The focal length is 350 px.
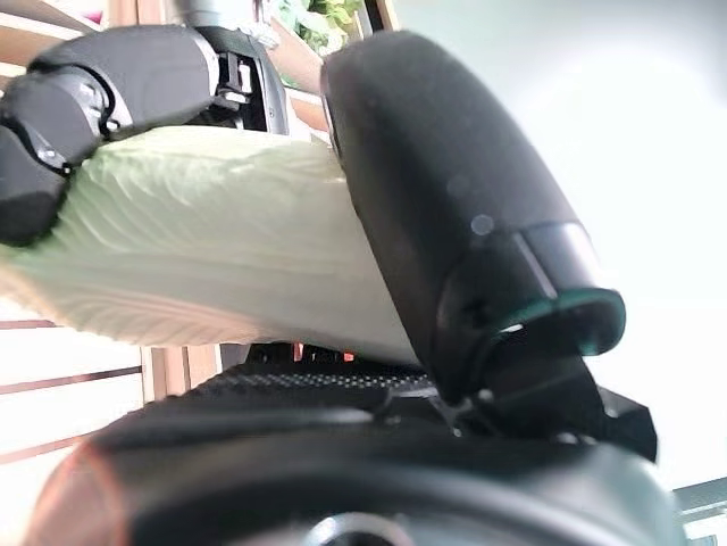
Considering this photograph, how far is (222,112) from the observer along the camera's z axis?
19.4 cm

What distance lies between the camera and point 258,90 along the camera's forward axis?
19.9cm

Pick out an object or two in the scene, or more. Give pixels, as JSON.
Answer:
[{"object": "cabbage", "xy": [193, 245]}]
